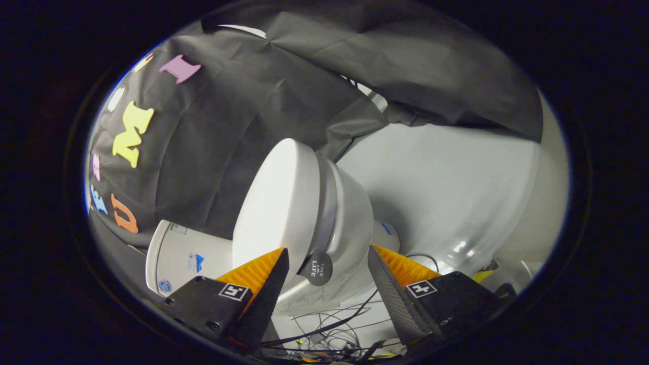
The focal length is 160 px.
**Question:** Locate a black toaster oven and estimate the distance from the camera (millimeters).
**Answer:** not found

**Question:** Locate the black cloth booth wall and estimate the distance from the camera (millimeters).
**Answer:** (x=223, y=126), 701 mm

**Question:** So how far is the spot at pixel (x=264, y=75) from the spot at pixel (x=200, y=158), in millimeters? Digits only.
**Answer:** 643

